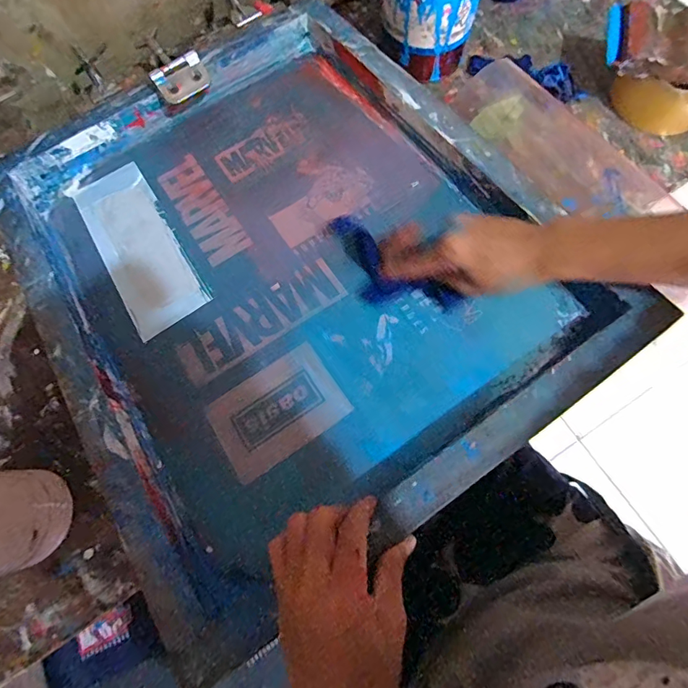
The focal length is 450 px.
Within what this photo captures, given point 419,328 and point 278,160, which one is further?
point 278,160

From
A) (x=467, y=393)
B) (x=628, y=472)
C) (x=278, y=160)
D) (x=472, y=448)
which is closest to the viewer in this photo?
(x=472, y=448)

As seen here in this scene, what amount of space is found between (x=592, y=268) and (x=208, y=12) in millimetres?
606

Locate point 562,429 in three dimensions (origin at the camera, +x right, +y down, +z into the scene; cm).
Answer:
(51.2, 19.5, 107.7)

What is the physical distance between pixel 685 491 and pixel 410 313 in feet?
3.311

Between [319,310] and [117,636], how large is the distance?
1.069 ft

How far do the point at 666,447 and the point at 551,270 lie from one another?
0.991m

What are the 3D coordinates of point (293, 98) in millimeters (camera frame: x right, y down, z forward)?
(-62, -306, 529)

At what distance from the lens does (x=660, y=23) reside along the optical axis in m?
0.473

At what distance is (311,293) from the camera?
441 mm

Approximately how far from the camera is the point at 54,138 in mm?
473

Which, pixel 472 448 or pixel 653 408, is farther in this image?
pixel 653 408

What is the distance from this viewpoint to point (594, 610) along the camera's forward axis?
1.355ft

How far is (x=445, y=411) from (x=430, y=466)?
0.063 metres

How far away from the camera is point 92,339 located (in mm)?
422

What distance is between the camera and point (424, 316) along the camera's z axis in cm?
42.6

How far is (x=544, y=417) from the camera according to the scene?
0.347 m

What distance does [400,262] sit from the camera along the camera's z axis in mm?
406

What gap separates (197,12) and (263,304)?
1.502ft

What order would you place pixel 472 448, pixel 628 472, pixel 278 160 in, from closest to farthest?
pixel 472 448
pixel 278 160
pixel 628 472

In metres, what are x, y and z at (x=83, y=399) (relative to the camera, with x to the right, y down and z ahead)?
(-0.220, 0.045, 0.377)

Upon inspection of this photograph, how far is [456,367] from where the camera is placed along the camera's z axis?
408mm
